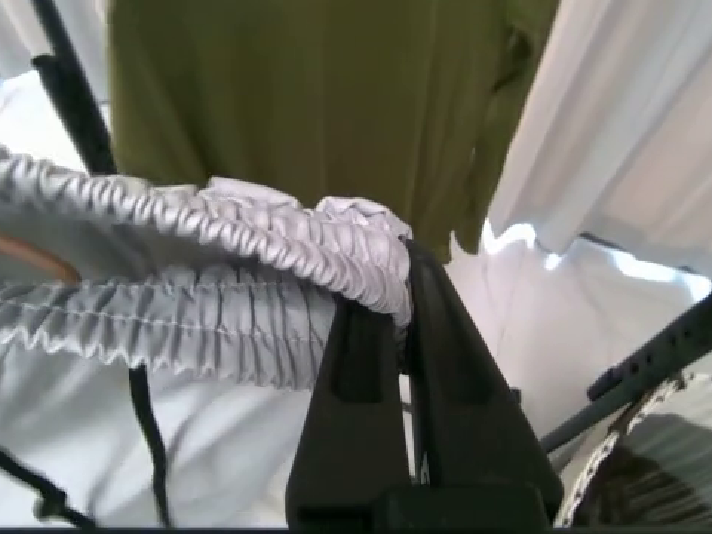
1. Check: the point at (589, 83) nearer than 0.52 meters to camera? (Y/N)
N
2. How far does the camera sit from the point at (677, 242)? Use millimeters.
approx. 1273 millimeters
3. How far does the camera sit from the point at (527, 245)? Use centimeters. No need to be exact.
approx. 137 centimeters
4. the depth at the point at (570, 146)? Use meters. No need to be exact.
approx. 1.12 meters
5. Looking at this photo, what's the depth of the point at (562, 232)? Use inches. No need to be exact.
approx. 50 inches
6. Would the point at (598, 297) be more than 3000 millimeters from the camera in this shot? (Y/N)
N
